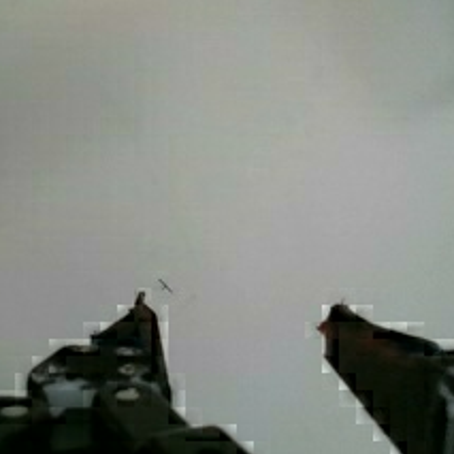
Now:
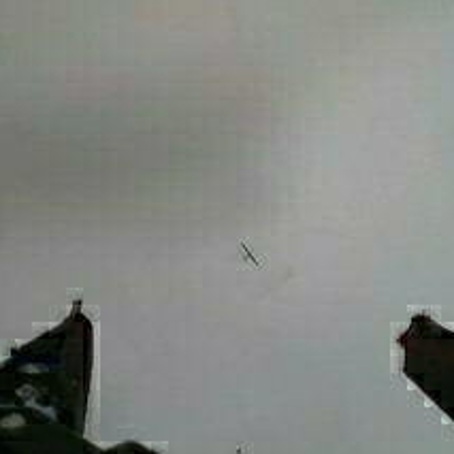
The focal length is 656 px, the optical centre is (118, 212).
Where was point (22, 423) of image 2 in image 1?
on the gripper
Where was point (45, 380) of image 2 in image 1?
on the gripper
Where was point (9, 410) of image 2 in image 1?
on the gripper
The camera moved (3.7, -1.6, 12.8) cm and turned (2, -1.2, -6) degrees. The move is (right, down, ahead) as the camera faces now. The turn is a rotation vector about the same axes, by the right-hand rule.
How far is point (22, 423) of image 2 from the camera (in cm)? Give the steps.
In image 1: it moves with the camera, so can't triangulate
Estimated depth ≈ 10.0 cm
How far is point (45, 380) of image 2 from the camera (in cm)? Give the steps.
In image 1: it moves with the camera, so can't triangulate
Estimated depth ≈ 11.7 cm
